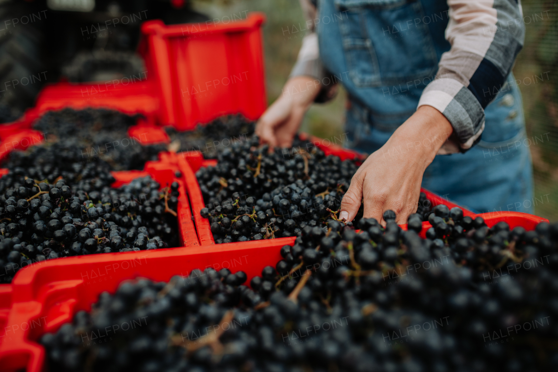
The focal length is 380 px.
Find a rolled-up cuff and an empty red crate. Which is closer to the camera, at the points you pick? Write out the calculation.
Rolled-up cuff: at (456, 112), depth ~ 52.9 cm
Empty red crate: at (205, 69), depth ~ 115.4 cm
Comparison: 52.9 < 115.4
Answer: rolled-up cuff
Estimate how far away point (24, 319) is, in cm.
36.7
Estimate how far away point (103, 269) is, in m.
0.424
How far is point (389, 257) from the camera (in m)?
0.359
